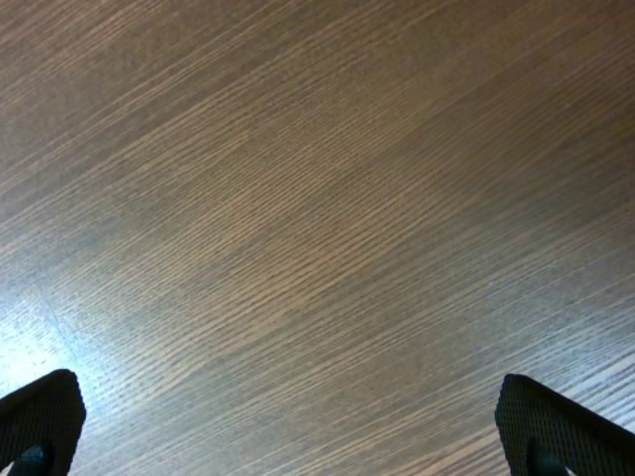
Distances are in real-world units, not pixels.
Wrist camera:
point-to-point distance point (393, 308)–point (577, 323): 10.5 cm
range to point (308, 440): 25.9 cm
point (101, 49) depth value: 25.5 cm
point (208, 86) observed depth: 25.4 cm
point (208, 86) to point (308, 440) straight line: 22.3 cm
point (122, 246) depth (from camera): 25.8 cm
